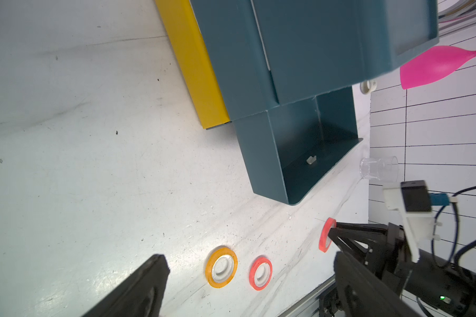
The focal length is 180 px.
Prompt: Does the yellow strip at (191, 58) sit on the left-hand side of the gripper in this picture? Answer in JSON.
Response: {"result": true}

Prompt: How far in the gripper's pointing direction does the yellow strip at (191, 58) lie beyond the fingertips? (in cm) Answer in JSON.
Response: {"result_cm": 17.2}

